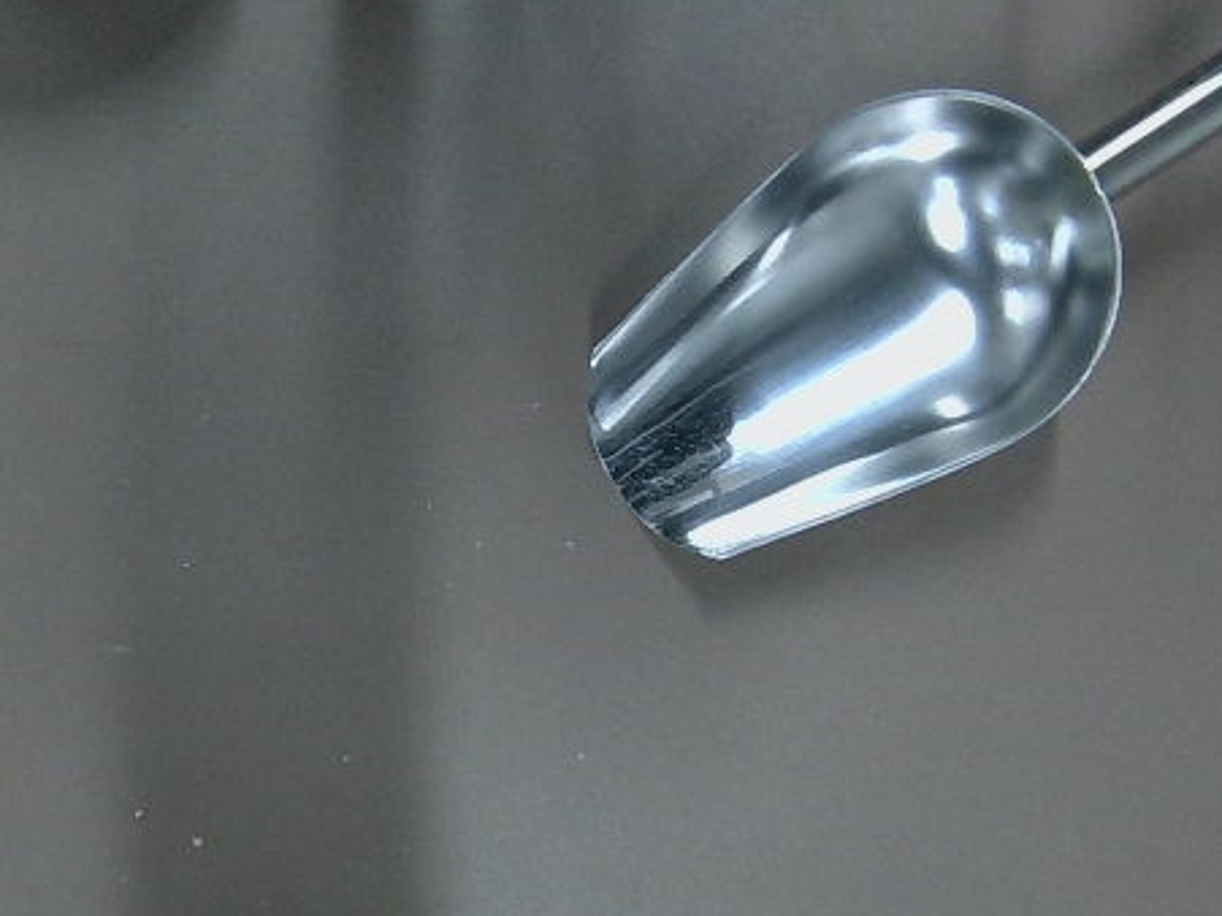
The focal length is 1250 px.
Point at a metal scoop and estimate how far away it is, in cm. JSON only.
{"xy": [903, 304], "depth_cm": 34.2}
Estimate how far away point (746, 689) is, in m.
0.371
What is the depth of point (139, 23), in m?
0.372
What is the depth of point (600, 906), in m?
0.373
